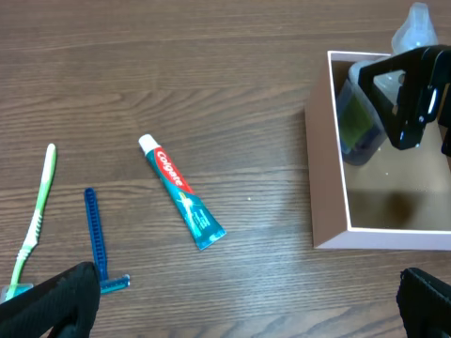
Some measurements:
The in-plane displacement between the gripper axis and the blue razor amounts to fourteen centimetres left and sixteen centimetres down.
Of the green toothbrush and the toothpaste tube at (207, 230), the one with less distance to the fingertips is the toothpaste tube.
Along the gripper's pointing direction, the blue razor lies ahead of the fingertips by fifteen centimetres.
